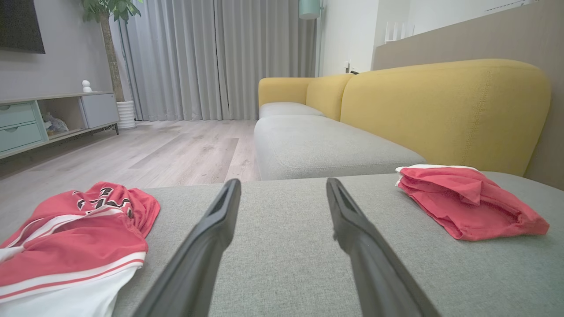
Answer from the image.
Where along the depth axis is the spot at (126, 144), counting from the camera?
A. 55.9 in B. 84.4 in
B
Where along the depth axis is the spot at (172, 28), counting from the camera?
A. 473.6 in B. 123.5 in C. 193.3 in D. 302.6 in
B
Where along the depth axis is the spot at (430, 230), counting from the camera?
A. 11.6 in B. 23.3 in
A
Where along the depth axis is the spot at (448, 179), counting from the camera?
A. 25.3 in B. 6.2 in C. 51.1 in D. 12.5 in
D
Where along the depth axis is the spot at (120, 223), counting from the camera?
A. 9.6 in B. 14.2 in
A
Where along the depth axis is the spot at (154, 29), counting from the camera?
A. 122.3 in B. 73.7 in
A
